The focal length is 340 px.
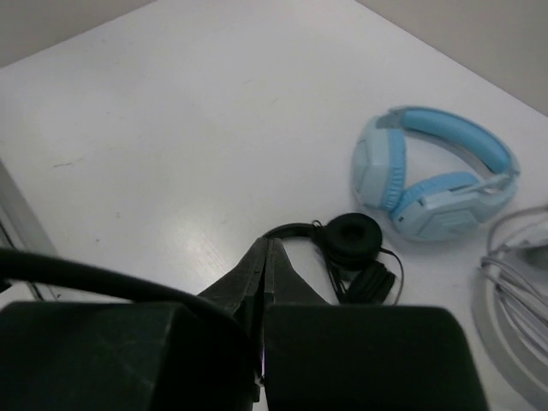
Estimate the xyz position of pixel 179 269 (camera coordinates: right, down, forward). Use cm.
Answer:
(-12.4, 8.1, 40.9)

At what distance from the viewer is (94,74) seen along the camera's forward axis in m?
0.569

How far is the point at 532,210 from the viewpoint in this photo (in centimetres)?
45.6

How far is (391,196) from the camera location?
0.378 m

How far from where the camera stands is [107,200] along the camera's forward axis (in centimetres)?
45.3

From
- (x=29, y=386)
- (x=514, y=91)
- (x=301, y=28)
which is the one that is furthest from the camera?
(x=301, y=28)

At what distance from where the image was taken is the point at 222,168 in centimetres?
48.2

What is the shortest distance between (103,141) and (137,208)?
0.442 ft

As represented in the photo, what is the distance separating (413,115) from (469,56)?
208 millimetres

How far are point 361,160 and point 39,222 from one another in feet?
1.386

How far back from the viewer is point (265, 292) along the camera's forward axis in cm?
8.7

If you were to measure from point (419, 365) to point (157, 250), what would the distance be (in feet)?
1.403

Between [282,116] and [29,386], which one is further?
[282,116]

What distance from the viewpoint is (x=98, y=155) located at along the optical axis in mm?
489

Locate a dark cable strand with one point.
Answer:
[94,276]

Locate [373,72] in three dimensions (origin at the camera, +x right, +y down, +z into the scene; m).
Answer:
(0.162, -0.229, 0.586)

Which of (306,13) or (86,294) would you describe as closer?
(86,294)

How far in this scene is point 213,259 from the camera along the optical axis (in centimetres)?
41.6
